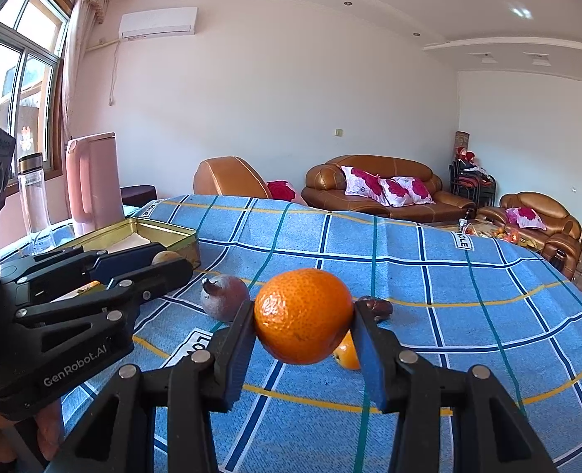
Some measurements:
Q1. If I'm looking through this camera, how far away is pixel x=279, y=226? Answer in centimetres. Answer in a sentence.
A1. The distance from the camera to pixel x=279, y=226 is 41.7 cm.

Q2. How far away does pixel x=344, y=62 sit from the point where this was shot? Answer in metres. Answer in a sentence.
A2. The camera sees pixel x=344, y=62 at a depth of 2.436 m.

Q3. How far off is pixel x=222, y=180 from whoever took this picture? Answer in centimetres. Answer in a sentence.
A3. In camera coordinates, pixel x=222, y=180 has a depth of 133.4 cm.

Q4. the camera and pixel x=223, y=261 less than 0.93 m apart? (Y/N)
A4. Y

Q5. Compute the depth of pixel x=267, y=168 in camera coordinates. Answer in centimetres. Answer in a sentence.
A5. Pixel x=267, y=168 appears at a camera distance of 259.2 cm.

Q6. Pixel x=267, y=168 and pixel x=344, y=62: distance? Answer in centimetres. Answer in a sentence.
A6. A string stretched from pixel x=267, y=168 to pixel x=344, y=62 would measure 159.6 cm.

